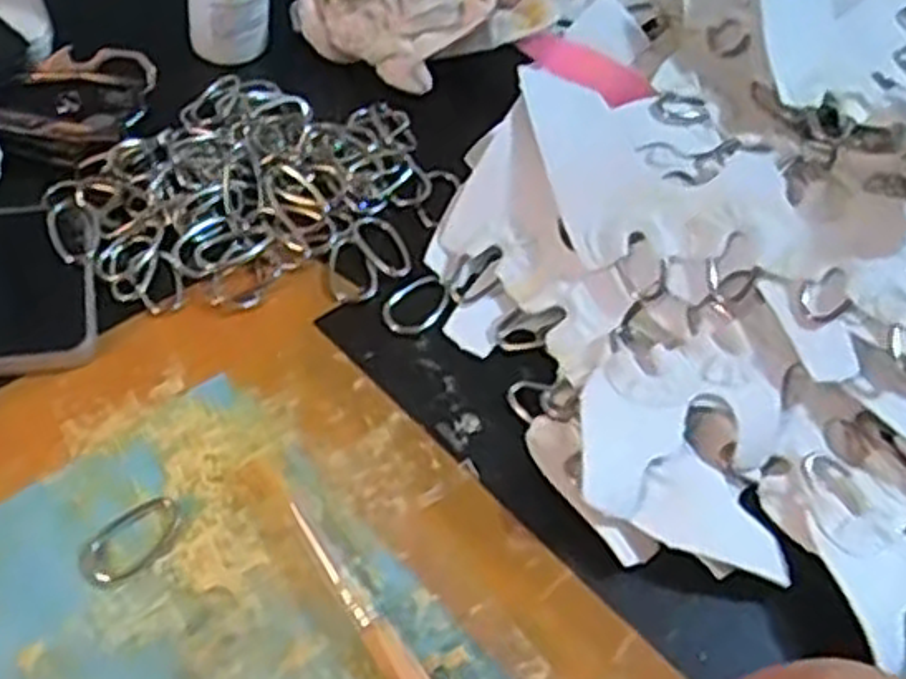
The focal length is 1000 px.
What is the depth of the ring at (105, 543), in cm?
32.9
